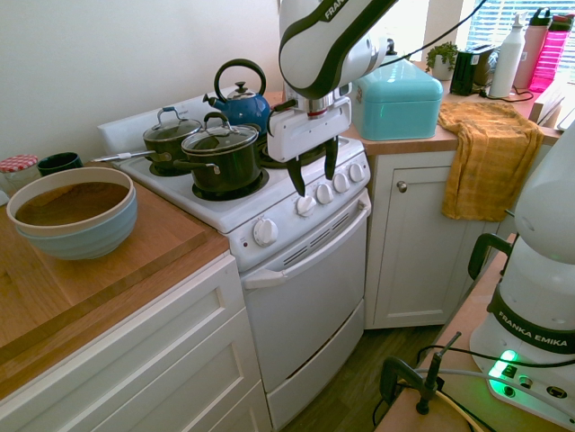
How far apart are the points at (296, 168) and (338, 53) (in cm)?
26.7
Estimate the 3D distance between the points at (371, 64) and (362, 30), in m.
0.120
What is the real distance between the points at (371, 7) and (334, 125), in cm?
30.9
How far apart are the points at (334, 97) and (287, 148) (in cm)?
12.5
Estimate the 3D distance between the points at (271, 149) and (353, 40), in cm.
25.5
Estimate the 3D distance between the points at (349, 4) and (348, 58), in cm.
7.5
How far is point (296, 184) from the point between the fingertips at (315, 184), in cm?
5.7
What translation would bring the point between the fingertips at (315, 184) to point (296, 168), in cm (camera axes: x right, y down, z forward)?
-4.4, -2.3, -7.3
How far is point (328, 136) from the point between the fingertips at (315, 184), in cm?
10.6
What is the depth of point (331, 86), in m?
0.482
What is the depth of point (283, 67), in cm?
49.1
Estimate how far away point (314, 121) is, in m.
0.659
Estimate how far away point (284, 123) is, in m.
0.610
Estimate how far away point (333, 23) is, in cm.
42.6
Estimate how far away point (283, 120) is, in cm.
60.8
